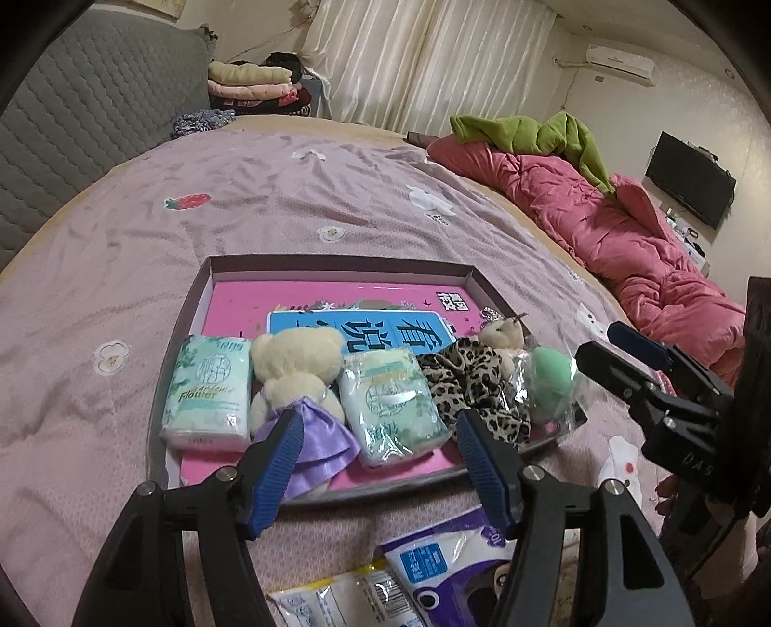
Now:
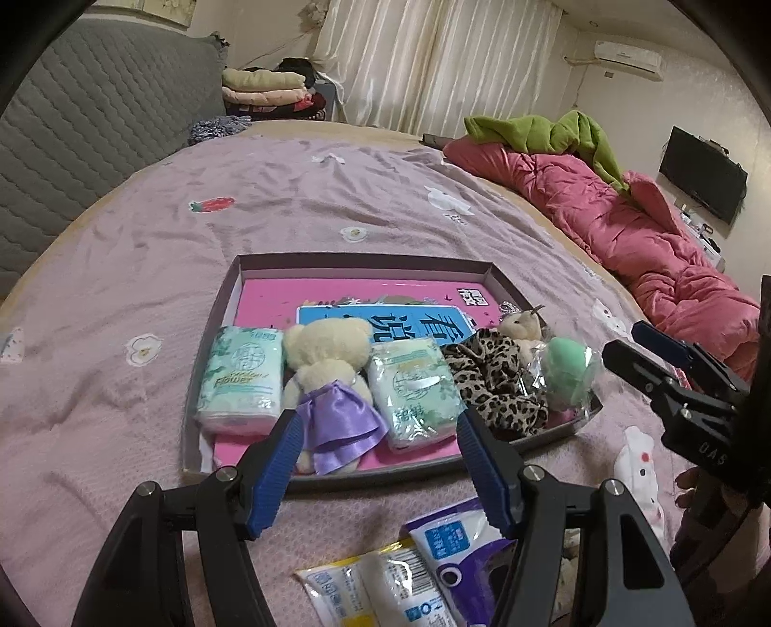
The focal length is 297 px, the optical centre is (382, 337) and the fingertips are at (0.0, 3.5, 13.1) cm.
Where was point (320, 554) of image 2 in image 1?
[293, 577]
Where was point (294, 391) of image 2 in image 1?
[261, 407]
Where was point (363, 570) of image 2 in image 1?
[337, 593]
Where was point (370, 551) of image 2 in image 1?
[344, 573]
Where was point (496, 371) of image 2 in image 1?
[476, 384]
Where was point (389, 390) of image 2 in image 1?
[362, 406]
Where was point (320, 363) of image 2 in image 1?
[288, 377]
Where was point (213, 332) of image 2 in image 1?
[180, 340]
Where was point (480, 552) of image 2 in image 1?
[458, 576]
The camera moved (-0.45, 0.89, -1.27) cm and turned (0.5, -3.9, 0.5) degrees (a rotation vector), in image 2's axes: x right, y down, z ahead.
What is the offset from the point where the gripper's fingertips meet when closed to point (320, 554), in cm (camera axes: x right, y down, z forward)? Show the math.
In image 1: (293, 577)
Lens distortion: too large to triangulate
Depth ≈ 12.8 cm
Right of the camera ≈ -3.4 cm
Down from the camera ≈ 11.9 cm
From the fingertips = (right, down, depth) - fingertips = (-3.4, 11.9, 12.8) - (0.0, 3.5, 13.1) = (-3.4, 8.4, -0.3) cm
Is that point where the fingertips would close? no
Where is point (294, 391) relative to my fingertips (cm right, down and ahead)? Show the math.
In image 1: (261, 407)
Lens distortion: too large to triangulate
Depth ≈ 17.5 cm
Right of the camera ≈ -5.4 cm
Down from the camera ≈ 3.4 cm
From the fingertips = (right, down, depth) - fingertips = (-5.4, 3.4, 17.5) - (0.0, 3.5, 13.1) = (-5.4, -0.1, 4.4) cm
Is that point where the fingertips would close? no
